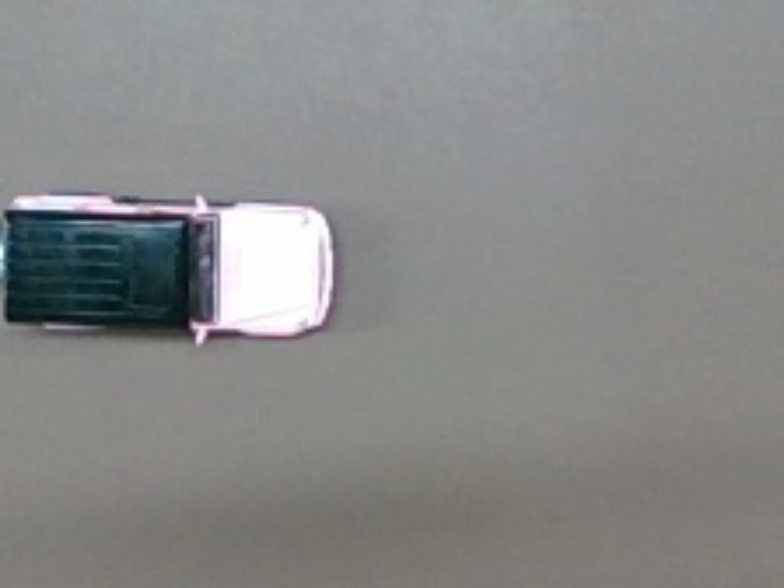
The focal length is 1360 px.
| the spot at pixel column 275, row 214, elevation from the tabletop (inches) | 0.8 |
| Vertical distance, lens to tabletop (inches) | 21.8 |
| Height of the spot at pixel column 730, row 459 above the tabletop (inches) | 0.0 |
